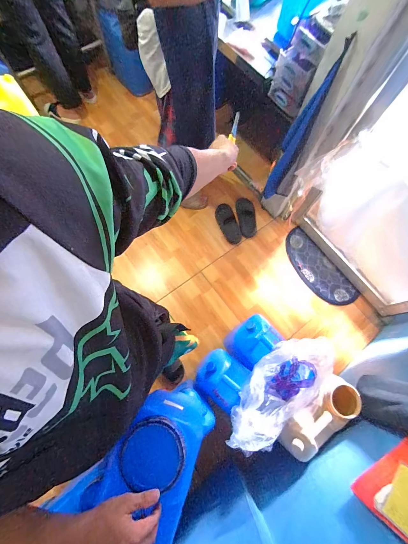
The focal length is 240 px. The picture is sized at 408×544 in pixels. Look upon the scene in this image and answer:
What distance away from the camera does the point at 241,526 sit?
705 mm

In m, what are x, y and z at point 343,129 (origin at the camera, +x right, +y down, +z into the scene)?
(0.530, -0.541, 0.930)

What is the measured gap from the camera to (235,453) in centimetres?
110.8

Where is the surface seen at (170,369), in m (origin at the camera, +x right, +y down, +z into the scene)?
(-0.171, 0.490, 1.226)

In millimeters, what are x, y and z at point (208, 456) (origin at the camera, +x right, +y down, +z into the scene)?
(20, 868, 1149)

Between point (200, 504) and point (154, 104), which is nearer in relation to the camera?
point (200, 504)

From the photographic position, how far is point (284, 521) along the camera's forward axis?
29.97 inches

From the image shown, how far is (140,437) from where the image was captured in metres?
0.46

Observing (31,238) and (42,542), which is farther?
(42,542)

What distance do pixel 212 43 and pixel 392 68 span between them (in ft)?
1.83

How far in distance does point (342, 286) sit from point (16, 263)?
1.57 meters

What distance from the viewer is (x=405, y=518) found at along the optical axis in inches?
19.29

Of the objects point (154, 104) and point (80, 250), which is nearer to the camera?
point (80, 250)

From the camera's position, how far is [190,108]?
40.29 inches

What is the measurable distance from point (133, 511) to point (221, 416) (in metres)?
0.97

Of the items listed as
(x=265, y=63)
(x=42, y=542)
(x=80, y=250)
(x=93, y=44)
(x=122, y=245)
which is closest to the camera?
(x=80, y=250)

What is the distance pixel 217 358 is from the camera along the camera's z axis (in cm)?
93.6

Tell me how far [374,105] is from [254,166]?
0.92 metres

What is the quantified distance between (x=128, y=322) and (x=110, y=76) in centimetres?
209.1

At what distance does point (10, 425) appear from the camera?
0.17 meters

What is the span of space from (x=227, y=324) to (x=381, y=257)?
0.79m

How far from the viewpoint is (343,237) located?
118.8 cm

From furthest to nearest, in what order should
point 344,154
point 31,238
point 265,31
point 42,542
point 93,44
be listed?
point 93,44 > point 265,31 > point 344,154 > point 42,542 > point 31,238
